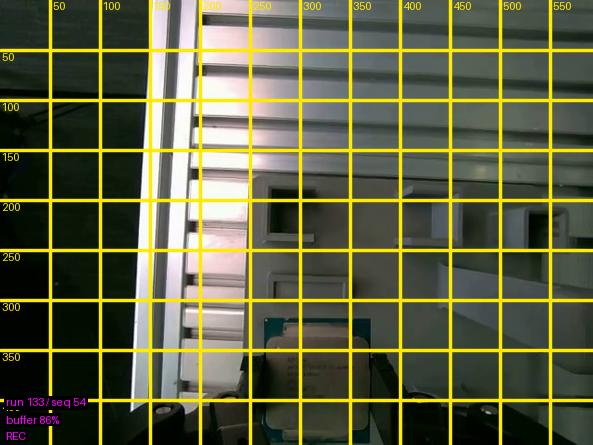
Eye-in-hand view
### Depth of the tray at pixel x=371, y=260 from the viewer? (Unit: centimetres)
26.8 cm

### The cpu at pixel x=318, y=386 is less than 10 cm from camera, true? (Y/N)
N

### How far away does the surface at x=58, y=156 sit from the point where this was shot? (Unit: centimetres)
113.7 cm

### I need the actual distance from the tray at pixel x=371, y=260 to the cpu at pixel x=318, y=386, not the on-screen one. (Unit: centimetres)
13.5 cm

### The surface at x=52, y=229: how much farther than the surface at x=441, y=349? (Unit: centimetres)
86.0 cm

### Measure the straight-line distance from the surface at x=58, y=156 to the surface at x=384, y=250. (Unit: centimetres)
120.5 cm

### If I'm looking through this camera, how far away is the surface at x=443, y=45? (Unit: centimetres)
28.0 cm

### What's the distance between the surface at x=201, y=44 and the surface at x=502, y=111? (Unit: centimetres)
23.6 cm

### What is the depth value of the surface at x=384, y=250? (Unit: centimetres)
26.9 cm

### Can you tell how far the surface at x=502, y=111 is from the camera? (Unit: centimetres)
27.8 cm

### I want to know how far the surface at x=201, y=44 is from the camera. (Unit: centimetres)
28.0 cm

